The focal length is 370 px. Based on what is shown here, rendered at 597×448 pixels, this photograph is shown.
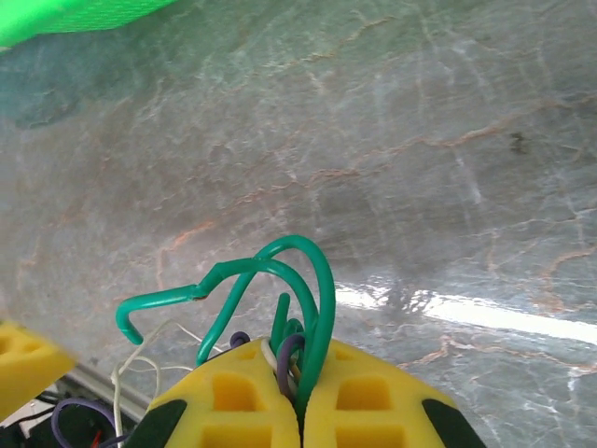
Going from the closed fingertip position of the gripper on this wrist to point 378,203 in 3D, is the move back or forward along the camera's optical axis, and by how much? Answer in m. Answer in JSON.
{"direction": "forward", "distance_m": 0.075}

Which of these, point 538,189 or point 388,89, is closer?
point 538,189

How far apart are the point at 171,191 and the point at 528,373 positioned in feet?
0.759

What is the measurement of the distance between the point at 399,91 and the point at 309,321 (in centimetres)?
10.7

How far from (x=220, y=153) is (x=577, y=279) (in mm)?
184

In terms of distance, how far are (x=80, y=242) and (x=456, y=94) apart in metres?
0.375

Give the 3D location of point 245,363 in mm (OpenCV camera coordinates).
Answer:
(-12, 30, 77)

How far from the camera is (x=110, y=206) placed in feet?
1.033

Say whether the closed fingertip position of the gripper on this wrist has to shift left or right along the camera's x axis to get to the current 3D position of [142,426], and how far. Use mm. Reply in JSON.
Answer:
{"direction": "left", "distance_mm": 25}

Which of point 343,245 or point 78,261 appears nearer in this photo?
point 343,245

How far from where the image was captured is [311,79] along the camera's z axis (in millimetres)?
172

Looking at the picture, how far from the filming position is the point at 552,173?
126mm

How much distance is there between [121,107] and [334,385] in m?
0.269

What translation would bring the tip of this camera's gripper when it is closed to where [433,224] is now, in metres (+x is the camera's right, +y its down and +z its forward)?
(0.056, -0.034, 0.062)

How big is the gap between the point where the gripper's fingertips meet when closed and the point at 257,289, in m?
0.141

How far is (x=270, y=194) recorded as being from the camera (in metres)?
0.204

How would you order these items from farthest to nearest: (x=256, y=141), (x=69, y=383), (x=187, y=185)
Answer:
(x=69, y=383), (x=187, y=185), (x=256, y=141)

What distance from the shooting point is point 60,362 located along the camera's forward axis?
0.171 metres

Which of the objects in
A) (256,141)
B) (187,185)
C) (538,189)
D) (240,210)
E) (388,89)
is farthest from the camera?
(187,185)

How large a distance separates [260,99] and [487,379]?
0.172m

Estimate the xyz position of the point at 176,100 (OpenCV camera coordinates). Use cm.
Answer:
(-7.9, -7.6, 23.0)

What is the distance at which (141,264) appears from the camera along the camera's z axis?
30.9 centimetres

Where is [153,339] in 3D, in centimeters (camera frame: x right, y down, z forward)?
(-13.5, 10.7, 32.9)

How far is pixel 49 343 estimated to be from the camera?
0.557ft

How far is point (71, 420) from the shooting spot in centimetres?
44.3

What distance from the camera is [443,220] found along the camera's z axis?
0.152 metres

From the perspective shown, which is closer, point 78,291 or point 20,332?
point 20,332
